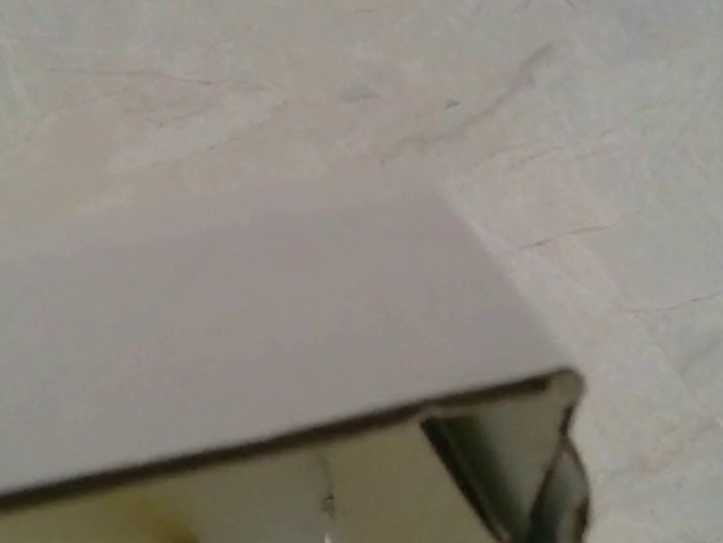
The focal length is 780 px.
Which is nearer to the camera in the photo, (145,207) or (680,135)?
(145,207)

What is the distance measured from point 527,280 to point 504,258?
0.012m

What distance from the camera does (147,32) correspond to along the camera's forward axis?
10.82 inches

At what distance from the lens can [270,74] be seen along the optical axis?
0.280 metres

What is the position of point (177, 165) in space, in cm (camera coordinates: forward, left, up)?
(27.1, 6.5, 3.7)

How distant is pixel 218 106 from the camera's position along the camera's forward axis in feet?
0.905

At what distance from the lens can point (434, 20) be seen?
0.955ft

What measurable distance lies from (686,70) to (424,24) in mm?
101

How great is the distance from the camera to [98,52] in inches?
10.69

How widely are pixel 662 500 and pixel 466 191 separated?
0.131 metres

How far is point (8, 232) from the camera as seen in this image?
260 millimetres

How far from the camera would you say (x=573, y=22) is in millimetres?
299

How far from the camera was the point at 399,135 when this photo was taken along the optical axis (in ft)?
0.933

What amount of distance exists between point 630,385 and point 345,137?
0.446 ft

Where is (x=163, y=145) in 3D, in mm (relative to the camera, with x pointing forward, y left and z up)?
(271, 70, 44)

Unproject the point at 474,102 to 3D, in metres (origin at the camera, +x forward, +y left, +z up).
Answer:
(0.290, -0.041, 0.062)

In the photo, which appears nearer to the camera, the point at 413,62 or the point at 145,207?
the point at 145,207

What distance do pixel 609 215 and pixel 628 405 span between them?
0.228 feet

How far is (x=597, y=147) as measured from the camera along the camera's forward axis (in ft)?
0.968

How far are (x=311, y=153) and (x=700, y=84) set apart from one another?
0.150 metres

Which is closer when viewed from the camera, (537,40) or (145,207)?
(145,207)
